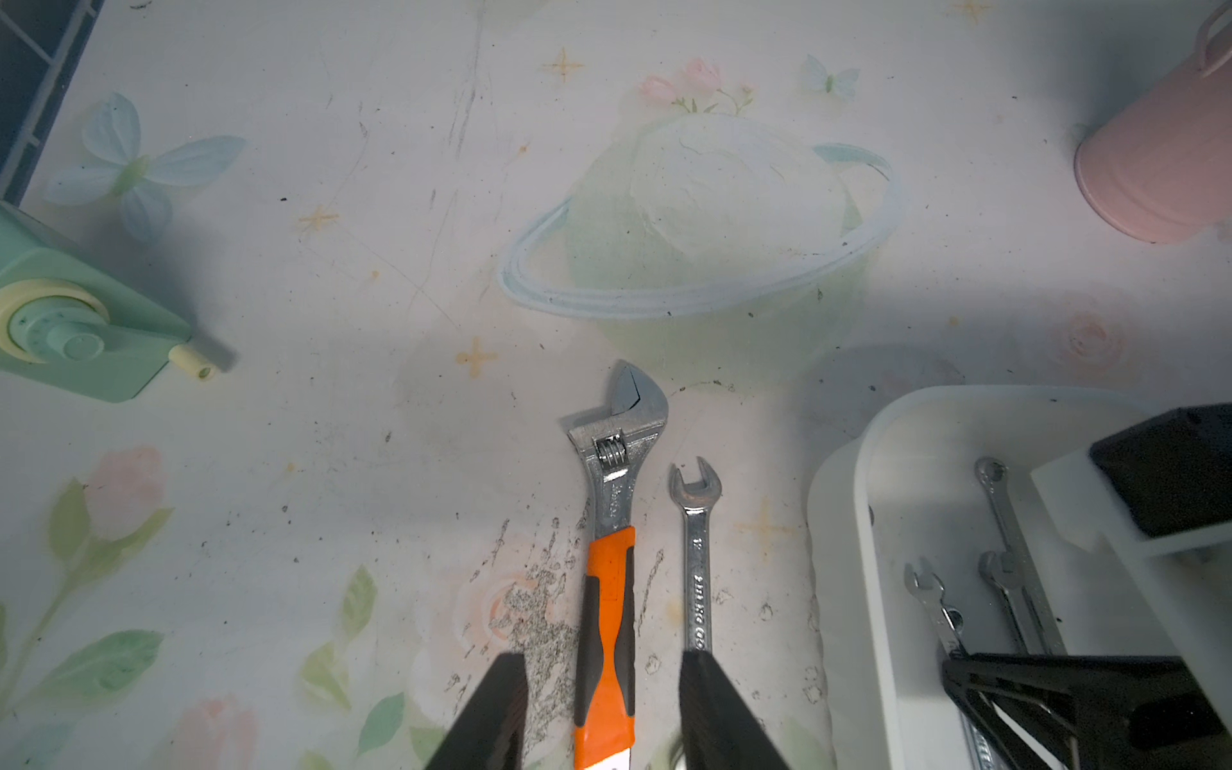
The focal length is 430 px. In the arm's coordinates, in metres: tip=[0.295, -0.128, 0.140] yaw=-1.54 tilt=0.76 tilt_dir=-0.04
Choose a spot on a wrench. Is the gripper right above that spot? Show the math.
Wrench: at (695, 495)
Going straight down, the gripper lands at: (586, 595)
Offset right in the picture ~ 0.058 m
Offset up in the picture ~ 0.046 m
Picture right, in the arm's axes = (cos(yaw), sin(yaw)) = (cos(-1.54), sin(-1.54)) = (0.031, -1.000)
Picture up, in the arm's axes = (-sin(yaw), cos(yaw)) = (1.000, 0.031)
Move = offset right * picture right + offset up * picture up = 0.058 * (0.031, -1.000) + 0.046 * (1.000, 0.031) = (0.048, -0.057) m
New position = tip + move = (0.295, -0.128) + (0.048, -0.057) = (0.343, -0.185) m
Distance to move = sqrt(0.048**2 + (-0.057)**2) = 0.075 m
Lined up (within 0.02 m)? 0.075 >= 0.02, so no
